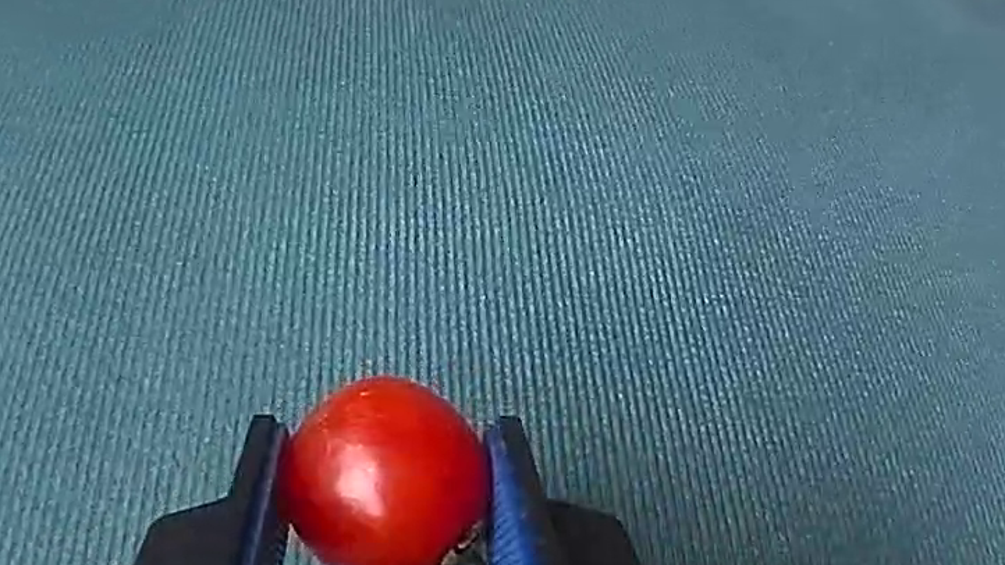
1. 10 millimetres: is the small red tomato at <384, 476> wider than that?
yes
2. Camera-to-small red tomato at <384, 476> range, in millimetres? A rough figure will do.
Approximately 107 millimetres.
